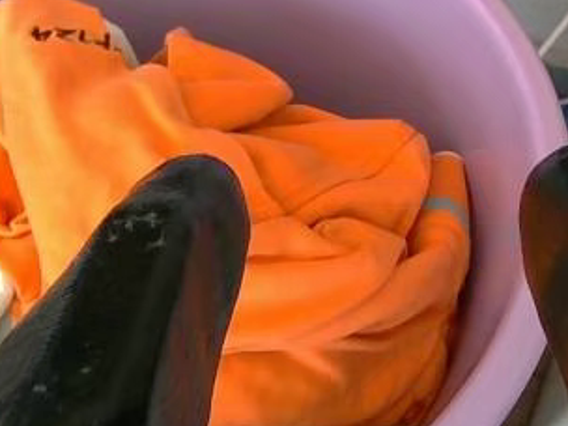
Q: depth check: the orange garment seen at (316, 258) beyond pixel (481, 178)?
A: No.
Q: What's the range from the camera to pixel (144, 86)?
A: About 0.257 metres.
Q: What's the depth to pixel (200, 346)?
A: About 0.082 metres.
